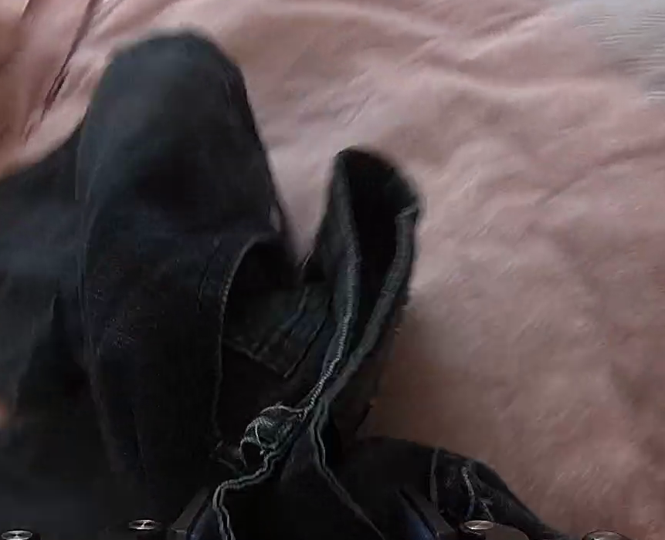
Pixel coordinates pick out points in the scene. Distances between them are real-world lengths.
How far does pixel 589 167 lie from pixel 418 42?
5.73 inches

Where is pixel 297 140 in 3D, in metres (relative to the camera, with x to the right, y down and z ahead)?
(-0.018, -0.069, 0.303)

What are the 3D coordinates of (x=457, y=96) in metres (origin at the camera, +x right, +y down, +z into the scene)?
(0.059, -0.084, 0.263)

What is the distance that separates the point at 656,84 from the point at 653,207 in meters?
0.060

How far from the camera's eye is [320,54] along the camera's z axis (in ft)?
1.131

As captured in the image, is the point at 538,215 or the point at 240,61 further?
the point at 240,61

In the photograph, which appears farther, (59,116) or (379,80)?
(59,116)

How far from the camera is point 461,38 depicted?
288 millimetres

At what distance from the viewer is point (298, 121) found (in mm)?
313

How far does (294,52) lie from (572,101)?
19.8 cm

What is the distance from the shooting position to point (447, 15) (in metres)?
0.306

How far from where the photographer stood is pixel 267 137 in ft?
1.039

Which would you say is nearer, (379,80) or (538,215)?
(538,215)

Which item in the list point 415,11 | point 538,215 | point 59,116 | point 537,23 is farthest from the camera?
point 59,116

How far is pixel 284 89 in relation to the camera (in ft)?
1.114

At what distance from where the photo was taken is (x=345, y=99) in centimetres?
30.5

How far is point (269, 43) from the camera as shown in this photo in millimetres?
378

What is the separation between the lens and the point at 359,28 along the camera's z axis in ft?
1.121

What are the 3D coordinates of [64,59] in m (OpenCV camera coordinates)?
(-0.308, -0.261, 0.606)

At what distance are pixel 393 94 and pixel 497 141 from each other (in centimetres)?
7.6

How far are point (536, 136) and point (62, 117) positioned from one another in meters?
0.443

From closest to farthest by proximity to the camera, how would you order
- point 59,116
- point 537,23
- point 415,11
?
point 537,23
point 415,11
point 59,116

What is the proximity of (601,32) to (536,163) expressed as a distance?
8.4cm
